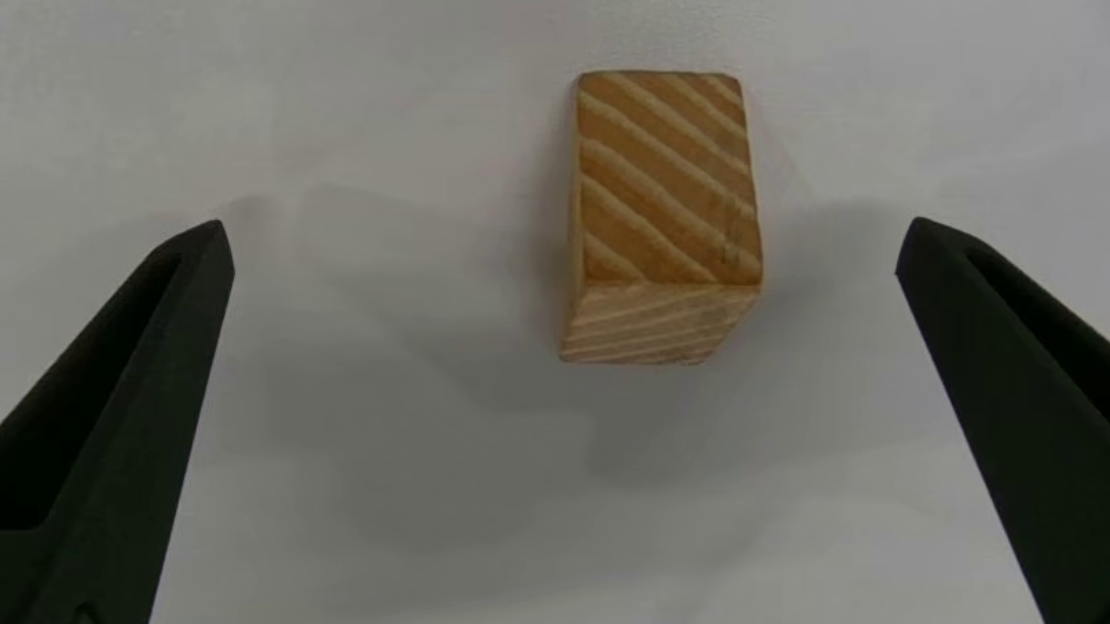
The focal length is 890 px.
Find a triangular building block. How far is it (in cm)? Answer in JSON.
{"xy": [662, 220], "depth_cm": 12.1}
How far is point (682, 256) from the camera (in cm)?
12.0
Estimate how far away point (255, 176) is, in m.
0.136
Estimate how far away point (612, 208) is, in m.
0.121
